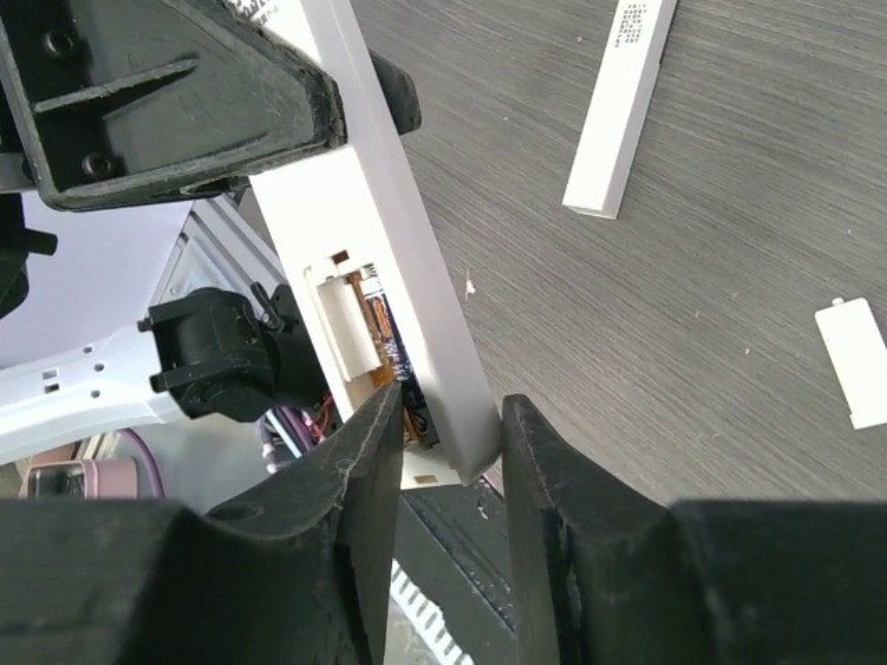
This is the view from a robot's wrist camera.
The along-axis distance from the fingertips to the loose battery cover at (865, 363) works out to 9.4 cm.
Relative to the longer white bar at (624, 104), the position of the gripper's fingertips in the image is lower.
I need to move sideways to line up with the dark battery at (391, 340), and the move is 1.4 cm left.
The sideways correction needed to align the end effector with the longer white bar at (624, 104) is 9.8 cm right.
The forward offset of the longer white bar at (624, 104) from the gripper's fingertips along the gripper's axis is 25.4 cm.
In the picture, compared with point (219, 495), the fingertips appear higher.
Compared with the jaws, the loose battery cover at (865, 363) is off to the right.
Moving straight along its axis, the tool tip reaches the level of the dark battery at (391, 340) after 0.6 cm.
